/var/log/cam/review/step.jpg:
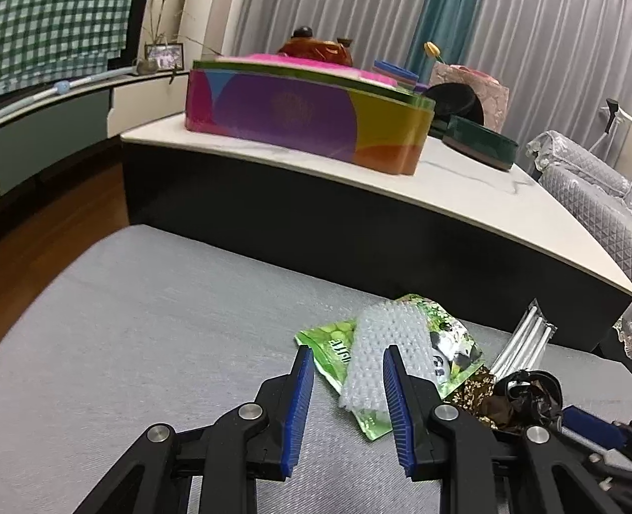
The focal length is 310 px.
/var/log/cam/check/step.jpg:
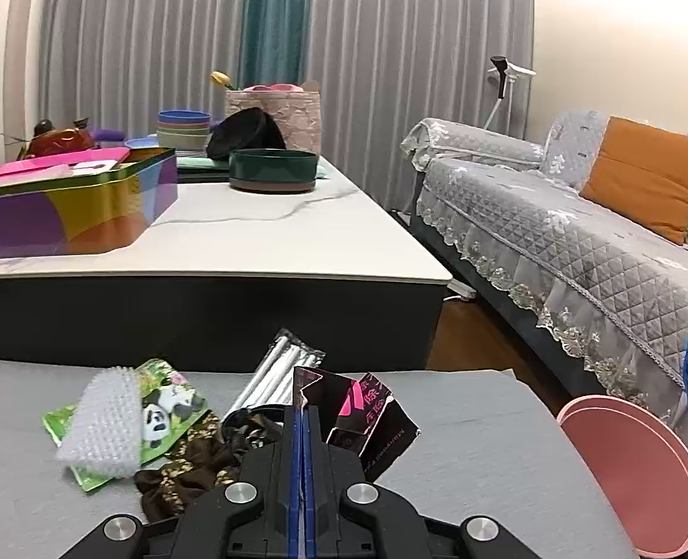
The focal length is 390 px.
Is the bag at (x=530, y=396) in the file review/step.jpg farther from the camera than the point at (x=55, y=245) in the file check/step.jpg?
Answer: No.
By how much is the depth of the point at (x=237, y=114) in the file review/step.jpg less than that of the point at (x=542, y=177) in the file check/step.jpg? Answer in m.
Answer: 1.418
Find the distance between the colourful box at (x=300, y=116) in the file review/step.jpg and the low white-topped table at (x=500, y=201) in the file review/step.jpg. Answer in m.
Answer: 0.222
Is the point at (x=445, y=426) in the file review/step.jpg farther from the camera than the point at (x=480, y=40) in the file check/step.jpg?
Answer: No.
